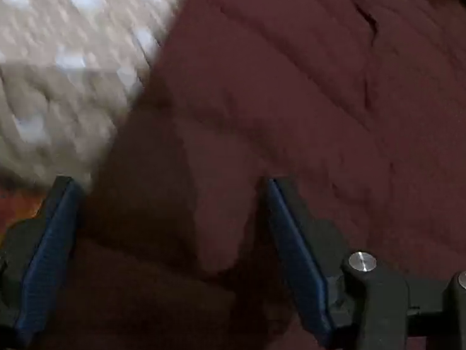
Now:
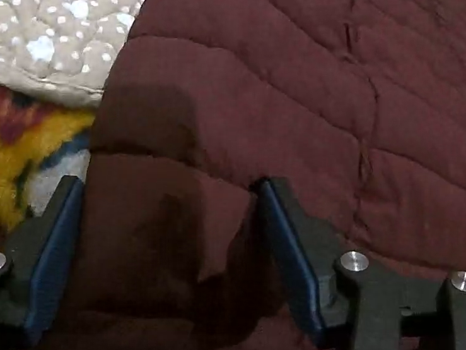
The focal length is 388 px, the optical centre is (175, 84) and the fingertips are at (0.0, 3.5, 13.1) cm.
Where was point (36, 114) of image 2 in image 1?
[24, 199]
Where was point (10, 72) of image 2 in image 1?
out of view
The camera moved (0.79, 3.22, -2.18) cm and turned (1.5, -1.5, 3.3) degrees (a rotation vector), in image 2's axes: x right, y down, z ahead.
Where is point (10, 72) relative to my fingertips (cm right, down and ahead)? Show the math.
In image 1: out of view, so can't triangulate
Depth by eye ≈ 13.6 cm
Right of the camera ≈ -6.2 cm
Down from the camera ≈ -0.4 cm
From the fingertips = (right, down, depth) - fingertips = (-6.2, -0.4, 13.6) - (0.0, 3.5, 13.1) = (-6.2, -3.9, 0.5) cm
Between the fingers? no
